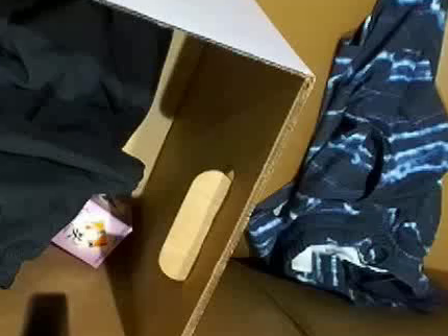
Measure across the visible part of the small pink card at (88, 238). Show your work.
True size ≈ 5.8 cm
Edges: (73, 255), (113, 212)
Size in the image = sqrt((113 - 73)^2 + (255 - 212)^2) = 59 px
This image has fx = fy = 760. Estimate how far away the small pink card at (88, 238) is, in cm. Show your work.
Depth = focal length * true size / size in the image = 760 * 5.8 / 59 = 74.7 cm
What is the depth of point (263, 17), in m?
0.630
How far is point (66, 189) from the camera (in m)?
0.591
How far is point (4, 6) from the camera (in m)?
0.618
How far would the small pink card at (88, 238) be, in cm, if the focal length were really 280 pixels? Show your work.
Depth = focal length * true size / size in the image = 280 * 5.8 / 59 = 27.5 cm
